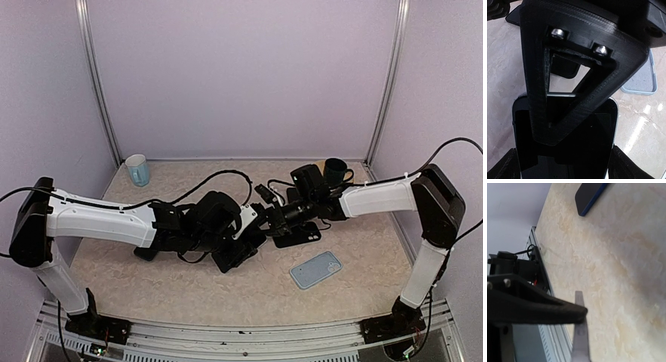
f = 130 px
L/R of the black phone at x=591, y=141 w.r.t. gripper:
Right.
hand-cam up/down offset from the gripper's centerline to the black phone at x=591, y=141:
Up 1.6 cm.
